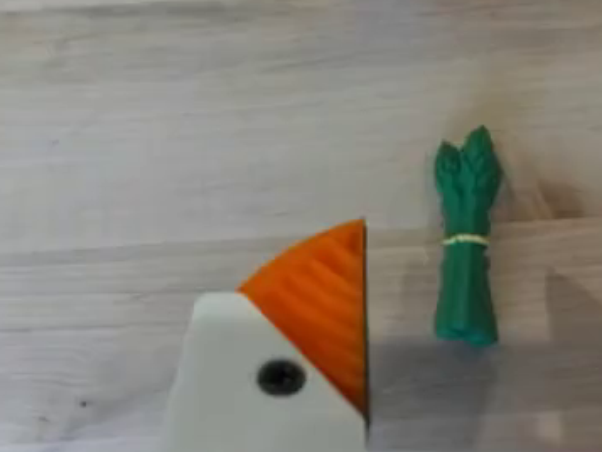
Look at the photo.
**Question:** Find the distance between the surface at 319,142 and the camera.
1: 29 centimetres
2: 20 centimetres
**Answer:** 2

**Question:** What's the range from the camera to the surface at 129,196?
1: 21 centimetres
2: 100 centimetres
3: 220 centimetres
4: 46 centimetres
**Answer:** 1

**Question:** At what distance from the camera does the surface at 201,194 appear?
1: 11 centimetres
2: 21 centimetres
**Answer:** 2

